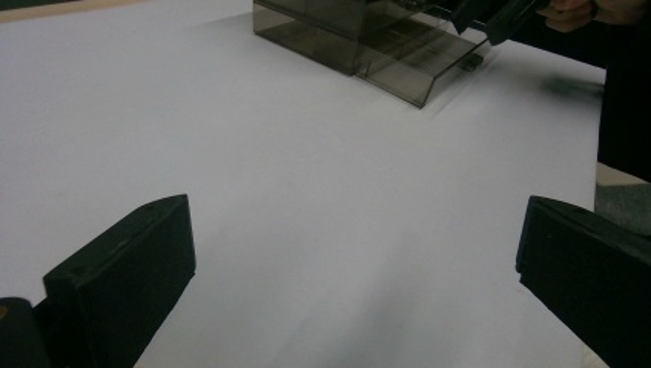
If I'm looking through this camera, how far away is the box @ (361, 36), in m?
approx. 0.307 metres

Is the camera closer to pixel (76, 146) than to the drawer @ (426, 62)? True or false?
true

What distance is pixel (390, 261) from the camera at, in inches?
approx. 7.2 inches

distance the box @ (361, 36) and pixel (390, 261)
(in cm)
approx. 21.9 centimetres

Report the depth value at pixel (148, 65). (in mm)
approx. 291 millimetres

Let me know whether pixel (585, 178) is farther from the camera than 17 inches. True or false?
false

